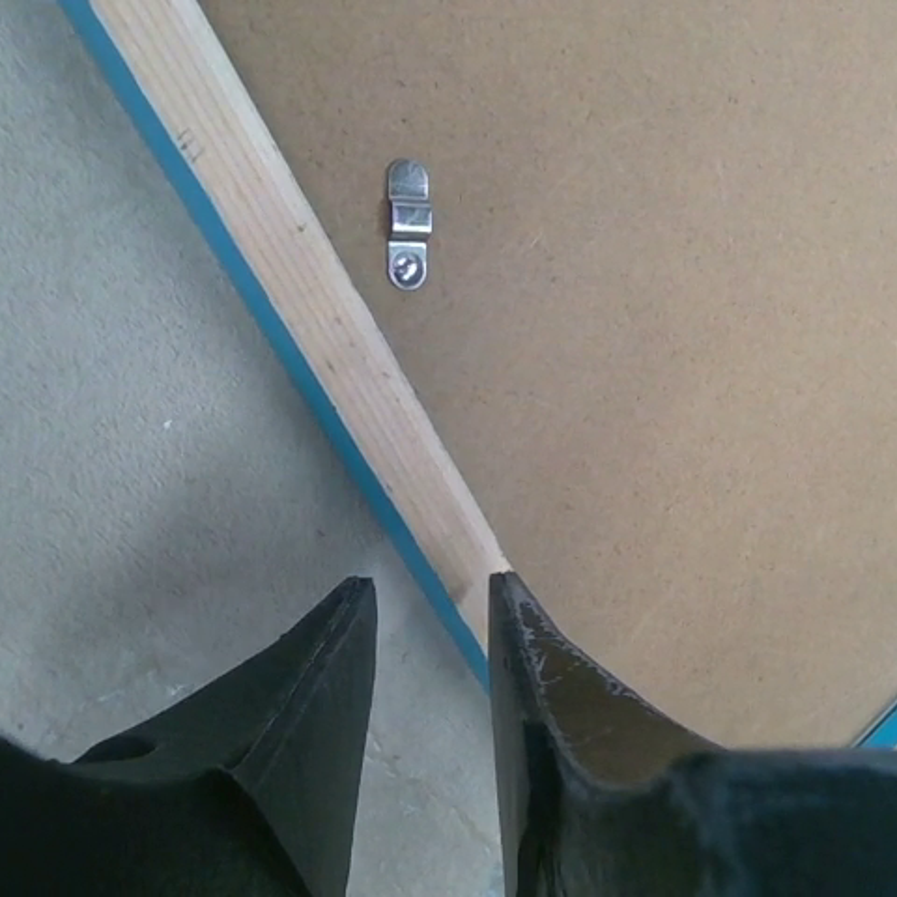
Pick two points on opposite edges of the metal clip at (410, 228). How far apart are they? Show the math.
Real size ≈ 2.4 cm
Edges: (410, 161), (410, 290)
Size in the image = 290 - 161 = 129 px
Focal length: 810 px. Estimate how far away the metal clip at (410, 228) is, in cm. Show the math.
Depth = focal length × real size / size in the image = 810 × 2.4 / 129 = 15.1 cm
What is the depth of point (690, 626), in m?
0.208
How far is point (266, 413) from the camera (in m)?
0.154
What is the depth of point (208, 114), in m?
0.121
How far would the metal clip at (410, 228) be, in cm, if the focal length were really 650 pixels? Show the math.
Depth = focal length × real size / size in the image = 650 × 2.4 / 129 = 12.1 cm
